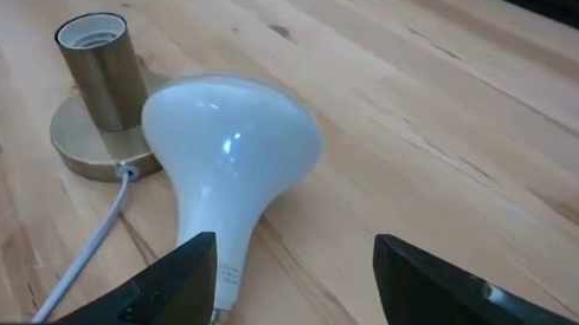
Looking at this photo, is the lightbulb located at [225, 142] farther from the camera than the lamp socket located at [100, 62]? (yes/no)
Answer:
no
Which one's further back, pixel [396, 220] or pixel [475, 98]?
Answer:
pixel [475, 98]
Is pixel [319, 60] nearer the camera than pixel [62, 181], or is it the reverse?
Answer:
pixel [62, 181]
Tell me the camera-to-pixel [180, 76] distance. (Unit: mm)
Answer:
290
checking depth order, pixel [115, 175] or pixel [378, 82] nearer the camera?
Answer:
pixel [115, 175]
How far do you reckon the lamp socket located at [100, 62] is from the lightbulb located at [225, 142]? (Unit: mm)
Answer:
95
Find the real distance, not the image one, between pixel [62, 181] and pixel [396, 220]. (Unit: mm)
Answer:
185
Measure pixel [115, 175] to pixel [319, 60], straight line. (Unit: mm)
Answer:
171
